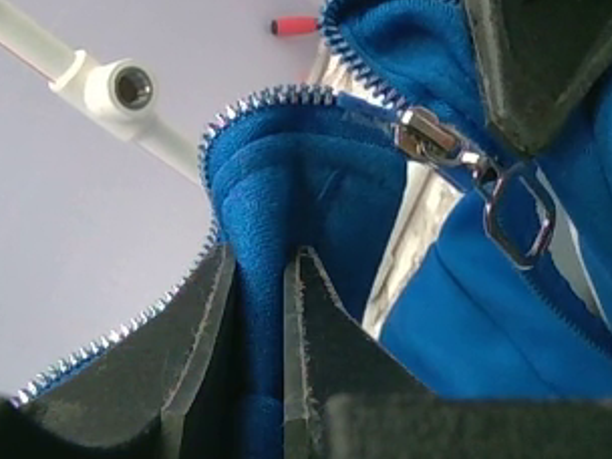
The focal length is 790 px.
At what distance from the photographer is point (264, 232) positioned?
135 mm

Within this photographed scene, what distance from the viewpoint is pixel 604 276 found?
181 mm

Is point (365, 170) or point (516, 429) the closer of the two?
point (516, 429)

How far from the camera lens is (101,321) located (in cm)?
76.3

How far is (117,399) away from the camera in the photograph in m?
0.081

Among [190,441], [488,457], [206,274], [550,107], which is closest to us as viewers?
[488,457]

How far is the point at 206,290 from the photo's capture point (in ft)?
0.394

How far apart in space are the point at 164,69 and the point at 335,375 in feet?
2.630

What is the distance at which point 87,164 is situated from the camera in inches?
30.27

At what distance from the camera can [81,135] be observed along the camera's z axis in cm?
76.7

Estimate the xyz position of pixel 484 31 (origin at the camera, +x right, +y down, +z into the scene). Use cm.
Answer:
(3.7, -4.1, 16.2)

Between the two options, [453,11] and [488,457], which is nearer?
[488,457]

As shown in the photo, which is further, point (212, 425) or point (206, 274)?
point (206, 274)

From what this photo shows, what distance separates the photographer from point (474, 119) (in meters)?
0.164

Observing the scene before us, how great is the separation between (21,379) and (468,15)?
0.632 m

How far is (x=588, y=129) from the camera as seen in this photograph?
0.562 feet

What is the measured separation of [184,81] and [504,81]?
0.746 metres

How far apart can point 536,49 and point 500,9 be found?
12mm

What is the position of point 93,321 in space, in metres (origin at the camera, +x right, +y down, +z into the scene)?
(-0.202, 0.086, 0.756)

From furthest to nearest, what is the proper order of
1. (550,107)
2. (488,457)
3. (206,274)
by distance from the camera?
1. (550,107)
2. (206,274)
3. (488,457)

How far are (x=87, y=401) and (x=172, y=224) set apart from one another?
2.496ft

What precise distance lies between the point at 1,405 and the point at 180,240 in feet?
2.651

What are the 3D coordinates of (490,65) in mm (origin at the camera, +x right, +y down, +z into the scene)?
(38, -34, 160)
